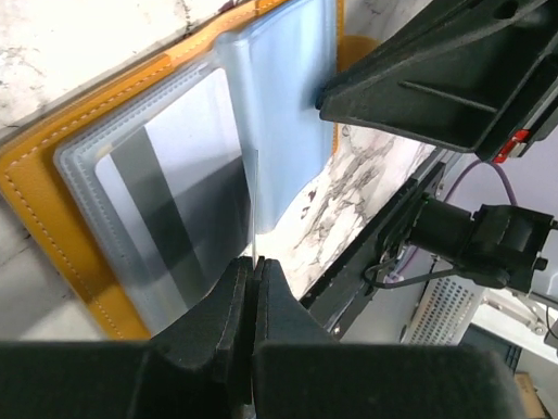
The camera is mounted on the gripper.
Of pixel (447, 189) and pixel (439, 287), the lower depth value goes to pixel (447, 189).
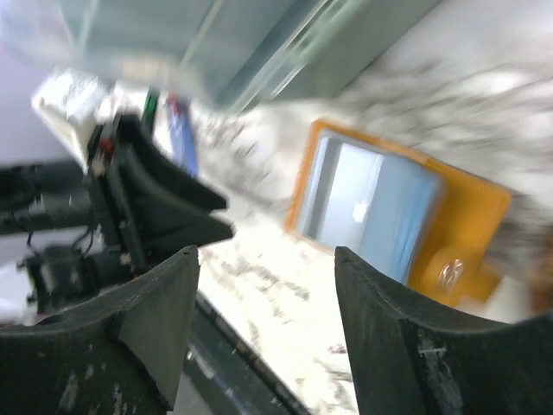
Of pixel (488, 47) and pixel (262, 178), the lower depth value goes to pixel (488, 47).
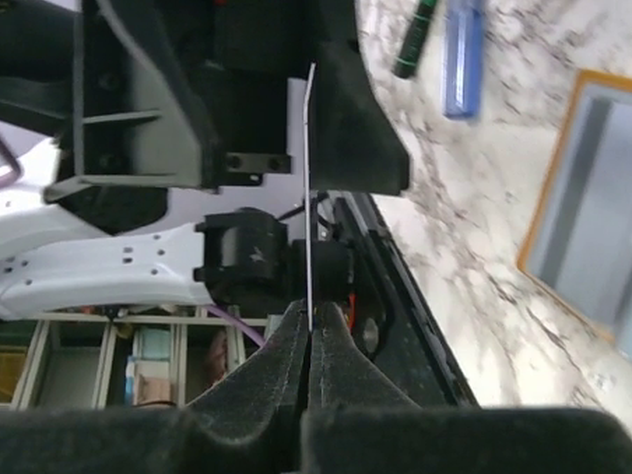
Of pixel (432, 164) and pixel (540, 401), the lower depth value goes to pixel (540, 401).
